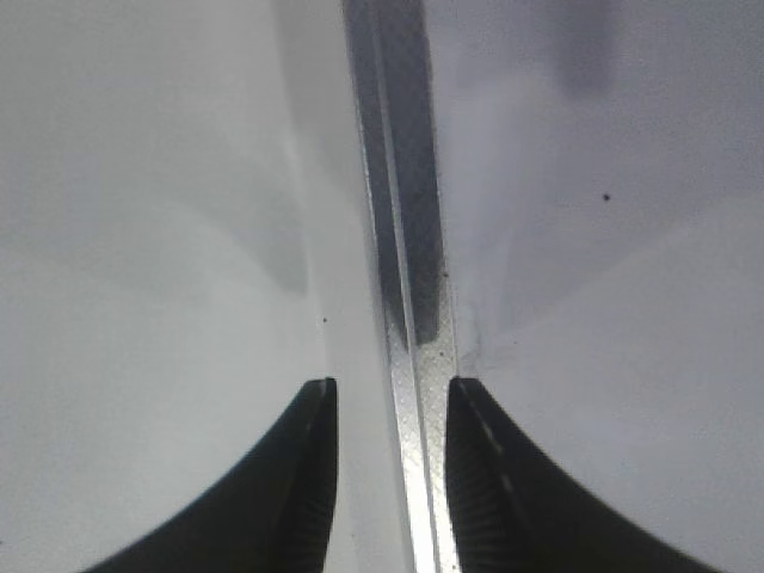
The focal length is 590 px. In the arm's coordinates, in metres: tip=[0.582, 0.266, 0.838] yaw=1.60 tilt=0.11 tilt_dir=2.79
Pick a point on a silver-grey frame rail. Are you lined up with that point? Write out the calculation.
Silver-grey frame rail: pixel (412, 359)
Where the gripper would land: (386, 358)
Gap right in the picture ≈ 0.007 m
Gap up in the picture ≈ -0.001 m
Picture right, in the arm's axes = (cos(yaw), sin(yaw)) = (cos(1.60), sin(1.60)) = (-0.029, 1.000)
Picture up, in the arm's axes = (-sin(yaw), cos(yaw)) = (-1.000, -0.029)
Move = gap right · picture right + gap up · picture up = 0.007 · (-0.029, 1.000) + (-0.001) · (-1.000, -0.029) = (0.001, 0.007) m
New position = tip + move = (0.582, 0.266) + (0.001, 0.007) = (0.583, 0.273) m
Length of the move = √(0.001² + 0.007²) = 0.007 m
Lined up (within 0.02 m)? 0.007 < 0.02, so yes
